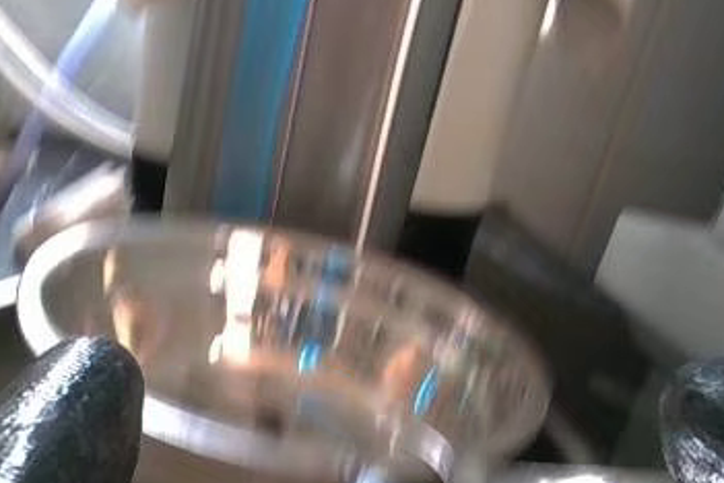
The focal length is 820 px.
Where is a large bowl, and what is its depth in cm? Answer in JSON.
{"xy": [304, 360], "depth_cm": 26.5}
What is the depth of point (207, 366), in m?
0.257
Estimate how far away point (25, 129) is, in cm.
51.7
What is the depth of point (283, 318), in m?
0.272
